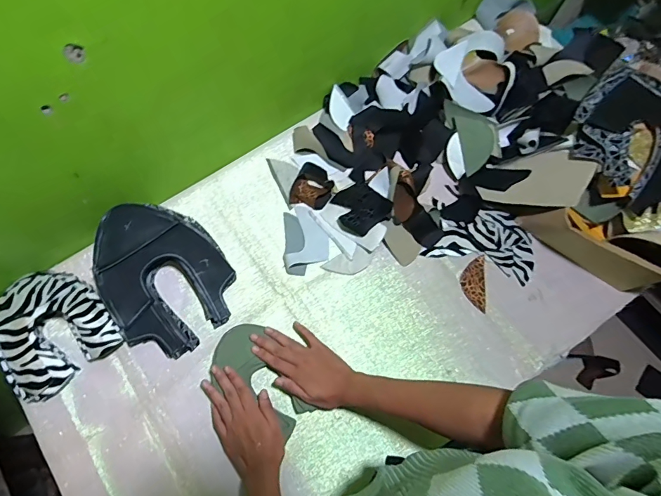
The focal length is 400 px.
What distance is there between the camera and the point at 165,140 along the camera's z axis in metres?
0.590

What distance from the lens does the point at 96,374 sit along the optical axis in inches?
24.27

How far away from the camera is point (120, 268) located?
23.25 inches

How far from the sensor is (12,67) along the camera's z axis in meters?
0.379

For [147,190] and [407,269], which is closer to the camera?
[147,190]

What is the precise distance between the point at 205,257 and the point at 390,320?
1.063 ft

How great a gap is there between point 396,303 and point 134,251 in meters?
0.433

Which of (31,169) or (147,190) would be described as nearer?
(31,169)

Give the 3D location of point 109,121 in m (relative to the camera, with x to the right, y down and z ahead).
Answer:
(-0.287, -0.164, 0.504)

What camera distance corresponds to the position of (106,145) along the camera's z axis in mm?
533

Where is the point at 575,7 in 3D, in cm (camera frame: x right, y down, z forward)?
(62.0, -61.3, 109.1)

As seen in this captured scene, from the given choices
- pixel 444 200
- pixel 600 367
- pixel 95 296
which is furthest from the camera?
pixel 600 367

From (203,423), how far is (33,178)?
42.7cm

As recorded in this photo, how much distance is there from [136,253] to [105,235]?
0.055m

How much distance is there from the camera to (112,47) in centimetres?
44.2

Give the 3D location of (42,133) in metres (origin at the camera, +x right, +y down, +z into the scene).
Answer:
(-0.347, -0.138, 0.459)

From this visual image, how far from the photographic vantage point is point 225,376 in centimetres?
59.3

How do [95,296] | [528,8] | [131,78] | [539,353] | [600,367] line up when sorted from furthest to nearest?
[600,367] > [528,8] > [539,353] > [95,296] > [131,78]

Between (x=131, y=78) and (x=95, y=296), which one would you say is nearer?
(x=131, y=78)

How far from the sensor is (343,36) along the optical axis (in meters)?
0.709

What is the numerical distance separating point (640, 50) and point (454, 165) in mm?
644

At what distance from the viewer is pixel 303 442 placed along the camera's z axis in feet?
2.030

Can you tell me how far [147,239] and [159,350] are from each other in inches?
7.29
